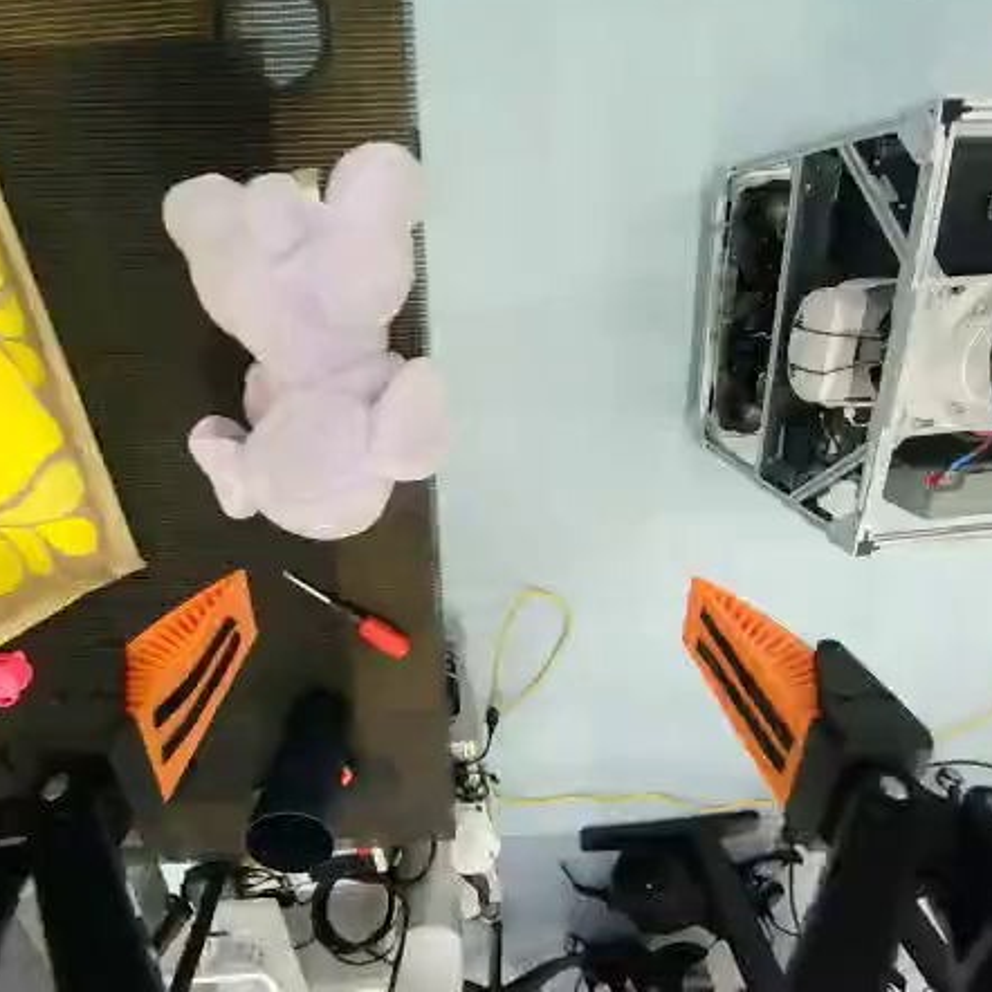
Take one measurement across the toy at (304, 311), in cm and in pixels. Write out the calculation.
Physical size ≈ 24.1 cm
Opposite edges: (290, 178), (329, 537)
Size in the image = √((329 − 290)² + (537 − 178)²) = 361 px
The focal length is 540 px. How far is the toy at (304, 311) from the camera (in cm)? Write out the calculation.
Depth = focal length × physical size / size in the image = 540 × 24.1 / 361 = 36.0 cm
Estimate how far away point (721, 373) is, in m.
1.115
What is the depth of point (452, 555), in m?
1.310
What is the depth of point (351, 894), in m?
1.021
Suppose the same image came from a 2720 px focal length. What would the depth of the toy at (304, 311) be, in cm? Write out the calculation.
Depth = focal length × physical size / size in the image = 2720 × 24.1 / 361 = 181.6 cm
